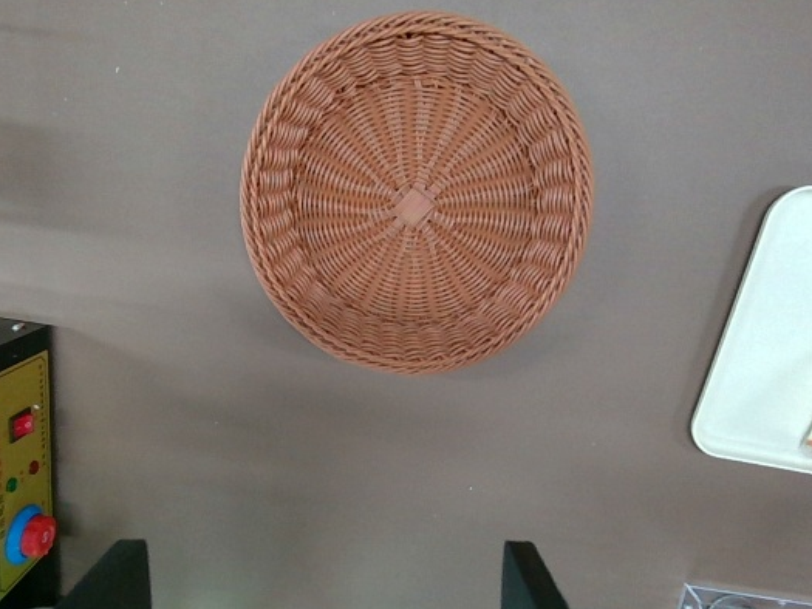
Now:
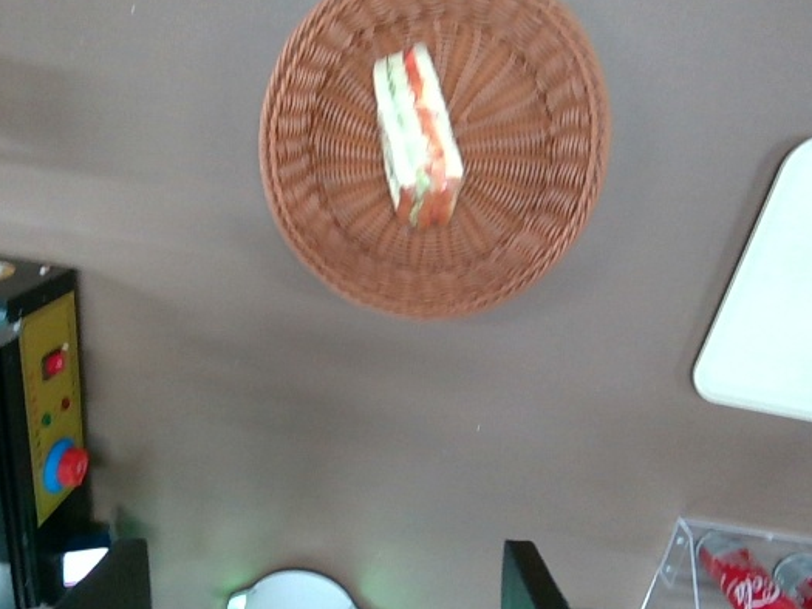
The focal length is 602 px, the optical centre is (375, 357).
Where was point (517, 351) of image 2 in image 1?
[508, 407]
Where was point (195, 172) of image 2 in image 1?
[176, 227]
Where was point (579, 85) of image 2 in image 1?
[560, 137]
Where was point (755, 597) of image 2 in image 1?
out of view
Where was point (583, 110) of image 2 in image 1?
[566, 161]
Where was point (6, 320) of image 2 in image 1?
out of view
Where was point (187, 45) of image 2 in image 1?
[170, 103]
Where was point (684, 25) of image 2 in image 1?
[660, 82]
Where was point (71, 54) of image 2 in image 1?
[54, 113]
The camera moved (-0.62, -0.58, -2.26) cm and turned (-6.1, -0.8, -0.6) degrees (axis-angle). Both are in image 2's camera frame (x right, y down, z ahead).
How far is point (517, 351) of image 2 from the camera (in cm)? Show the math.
In image 1: (508, 407)
Lens distortion: small
With the camera's turn undone = (508, 407) rotated by (6.1, 0.8, 0.6) degrees = (516, 344)
Shift in y = 344 - 351 = -7 px, too small to triangulate
Depth by eye: about 62.7 cm
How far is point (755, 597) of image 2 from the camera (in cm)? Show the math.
In image 1: out of view, so can't triangulate
Depth by eye: about 60.1 cm
